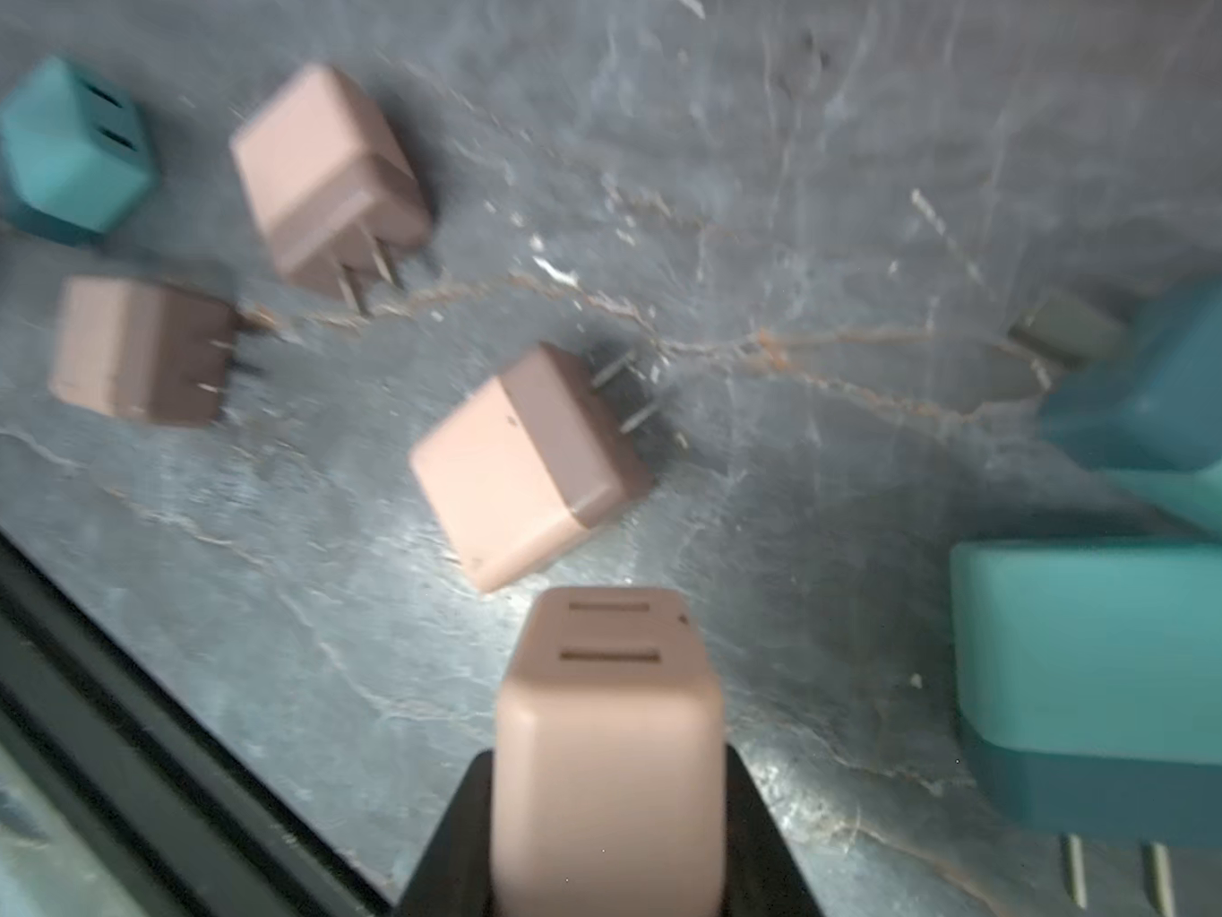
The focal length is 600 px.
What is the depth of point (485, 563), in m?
0.14
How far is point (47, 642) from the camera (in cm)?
22.8
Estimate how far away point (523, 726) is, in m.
0.07
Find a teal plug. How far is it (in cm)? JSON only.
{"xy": [66, 125], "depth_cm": 19.7}
